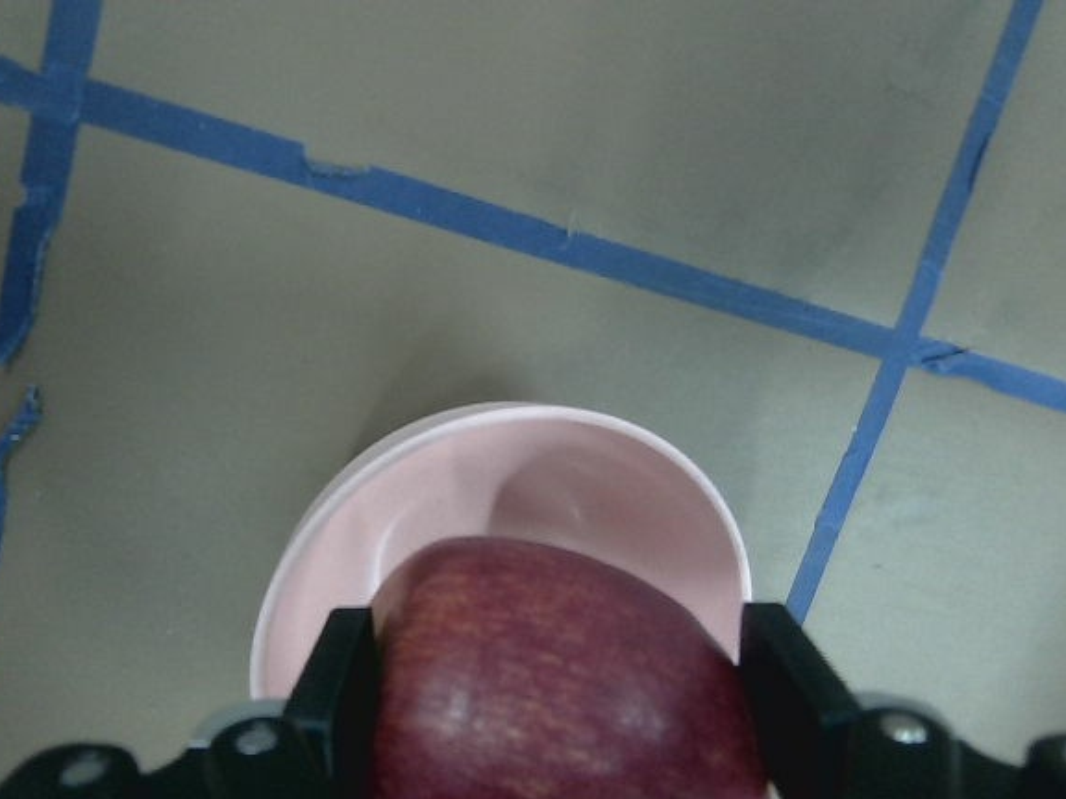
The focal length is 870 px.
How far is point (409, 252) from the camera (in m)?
0.224
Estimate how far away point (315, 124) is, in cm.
20.9
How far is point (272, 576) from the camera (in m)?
0.215
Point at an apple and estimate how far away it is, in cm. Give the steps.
Position in the image: (565, 740)
Edge pixels: (380, 712), (746, 712)
Span in pixels = 746 - 380 = 366 px
Actual span ≈ 4.8 cm
Depth = focal length * actual span / span in pixels = 870 * 4.8 / 366 = 11.4 cm
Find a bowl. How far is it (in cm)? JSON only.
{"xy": [585, 481], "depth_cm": 21.7}
